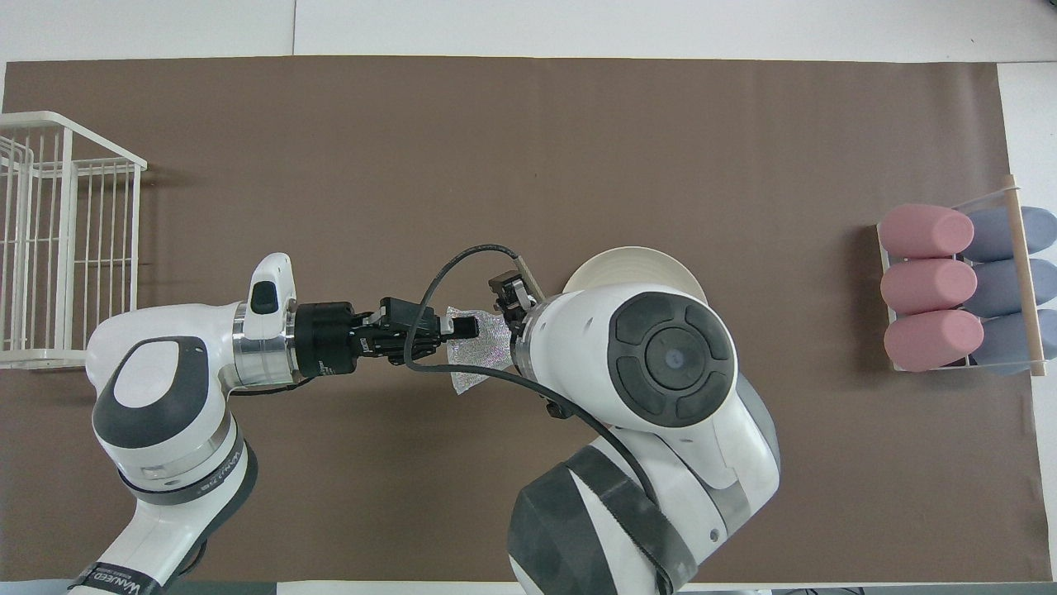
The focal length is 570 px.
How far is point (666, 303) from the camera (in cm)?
29.5
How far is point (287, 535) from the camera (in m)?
0.814
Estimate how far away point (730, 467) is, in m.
0.319
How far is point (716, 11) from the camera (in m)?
0.913
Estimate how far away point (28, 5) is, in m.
0.920
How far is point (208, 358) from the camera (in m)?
0.506
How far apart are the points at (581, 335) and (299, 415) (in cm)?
66.3
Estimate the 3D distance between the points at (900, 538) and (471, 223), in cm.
77.8
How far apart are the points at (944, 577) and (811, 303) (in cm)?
42.9
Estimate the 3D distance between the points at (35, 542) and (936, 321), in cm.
126.5
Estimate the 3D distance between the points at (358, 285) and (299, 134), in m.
0.258
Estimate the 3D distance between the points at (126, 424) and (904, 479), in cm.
95.9
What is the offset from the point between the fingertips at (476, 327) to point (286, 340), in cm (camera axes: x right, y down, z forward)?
-17.4, 0.9, -6.6
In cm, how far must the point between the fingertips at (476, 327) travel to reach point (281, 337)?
19.1
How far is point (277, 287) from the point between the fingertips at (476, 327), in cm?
19.9
